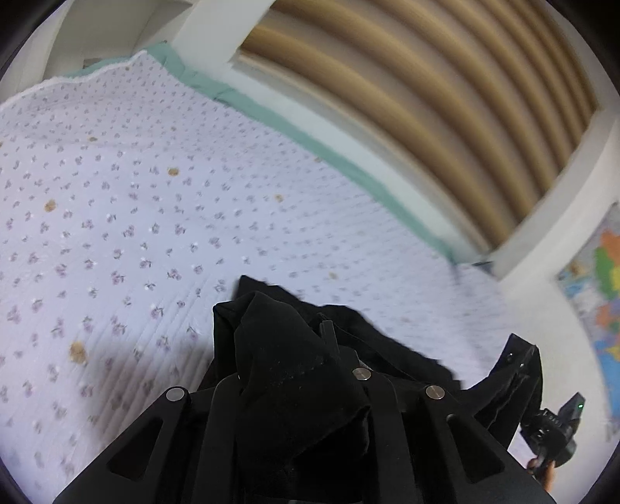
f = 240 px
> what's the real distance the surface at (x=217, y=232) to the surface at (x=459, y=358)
67.3 cm
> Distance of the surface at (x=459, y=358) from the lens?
53.4 cm
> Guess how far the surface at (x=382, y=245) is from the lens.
66.8 cm
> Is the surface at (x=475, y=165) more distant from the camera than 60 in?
no
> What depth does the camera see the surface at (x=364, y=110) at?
66.4 cm
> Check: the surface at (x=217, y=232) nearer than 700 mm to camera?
yes
